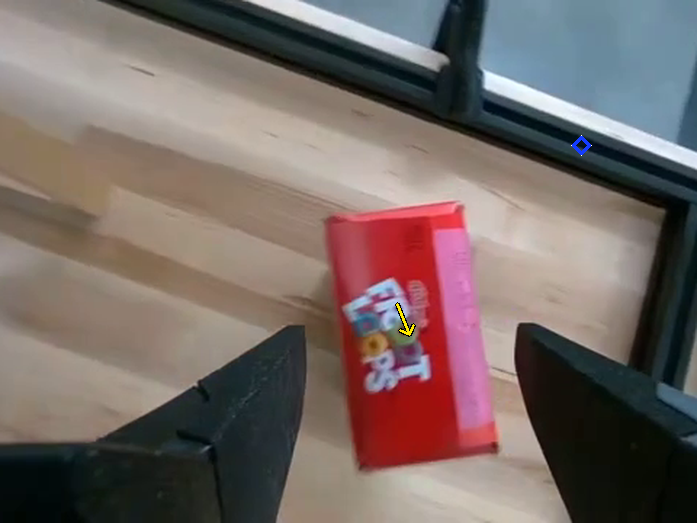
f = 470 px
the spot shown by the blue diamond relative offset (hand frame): 11.1 centimeters to the right, 2.3 centimeters up, 18.2 centimeters forward.
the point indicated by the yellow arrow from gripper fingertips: 2.3 centimeters.
